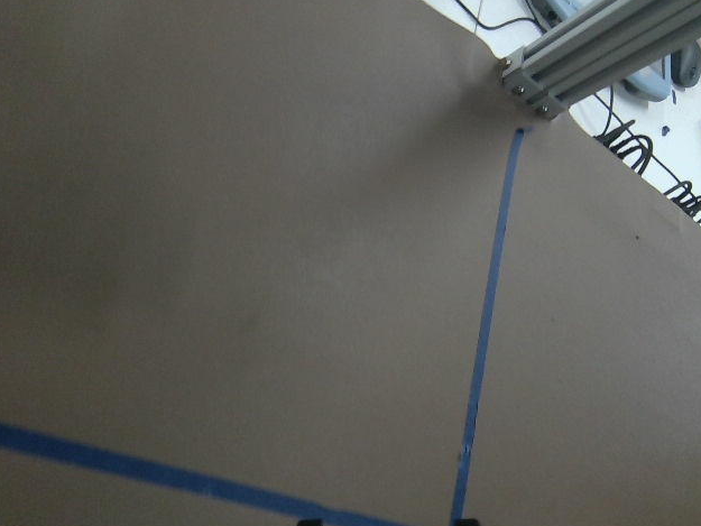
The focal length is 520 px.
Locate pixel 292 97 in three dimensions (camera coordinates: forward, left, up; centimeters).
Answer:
(34.1, 3.8, 10.8)

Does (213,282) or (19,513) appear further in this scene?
(213,282)

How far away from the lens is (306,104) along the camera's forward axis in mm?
347

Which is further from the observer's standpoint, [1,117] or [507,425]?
[507,425]

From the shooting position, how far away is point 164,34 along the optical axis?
11.96 inches

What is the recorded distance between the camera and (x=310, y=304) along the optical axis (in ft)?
1.03

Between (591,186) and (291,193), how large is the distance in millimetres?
328

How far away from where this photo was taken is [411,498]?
0.32 m

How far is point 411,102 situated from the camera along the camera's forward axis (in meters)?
0.40

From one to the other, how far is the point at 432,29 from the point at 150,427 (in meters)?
0.36

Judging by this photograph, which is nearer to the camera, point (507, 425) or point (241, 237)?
point (241, 237)

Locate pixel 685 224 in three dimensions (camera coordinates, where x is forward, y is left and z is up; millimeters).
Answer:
(595, -384, 44)

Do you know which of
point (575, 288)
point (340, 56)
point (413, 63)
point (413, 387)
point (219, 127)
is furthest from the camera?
point (575, 288)

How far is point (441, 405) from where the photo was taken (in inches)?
13.74

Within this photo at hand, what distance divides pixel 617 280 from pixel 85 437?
46.0cm

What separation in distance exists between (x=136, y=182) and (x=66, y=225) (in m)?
0.04

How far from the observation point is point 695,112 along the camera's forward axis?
92.6 cm

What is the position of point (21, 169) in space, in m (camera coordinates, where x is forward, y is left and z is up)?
(0.248, 0.156, 0.044)

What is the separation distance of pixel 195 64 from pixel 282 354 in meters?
0.18

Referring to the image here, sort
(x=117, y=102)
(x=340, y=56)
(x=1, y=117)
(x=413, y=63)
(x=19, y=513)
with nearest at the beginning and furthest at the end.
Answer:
(x=19, y=513) < (x=1, y=117) < (x=117, y=102) < (x=340, y=56) < (x=413, y=63)

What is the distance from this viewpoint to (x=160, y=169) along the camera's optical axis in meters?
0.28

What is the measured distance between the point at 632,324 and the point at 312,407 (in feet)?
1.15

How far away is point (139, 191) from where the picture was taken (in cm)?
27.6
